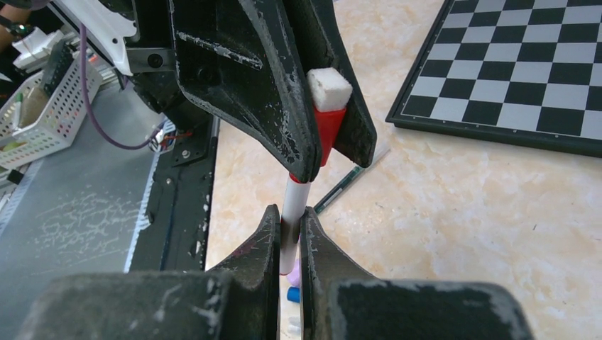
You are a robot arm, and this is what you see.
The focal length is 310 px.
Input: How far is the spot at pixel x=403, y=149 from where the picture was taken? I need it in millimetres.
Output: 385 millimetres
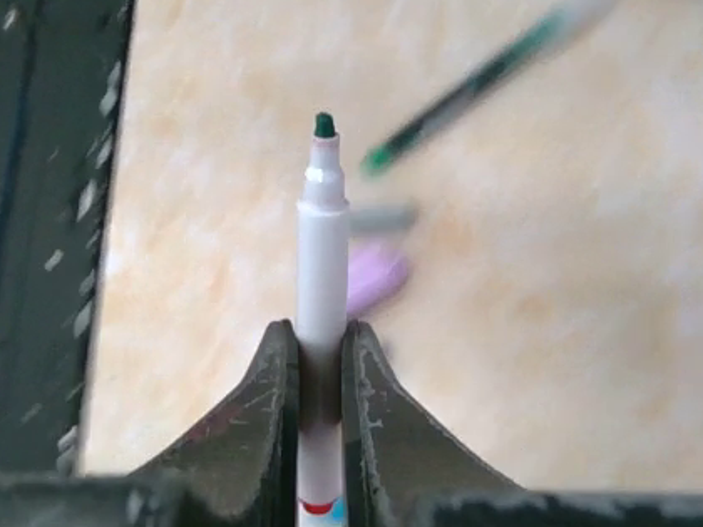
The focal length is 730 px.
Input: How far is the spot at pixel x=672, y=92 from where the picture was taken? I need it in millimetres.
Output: 318 millimetres
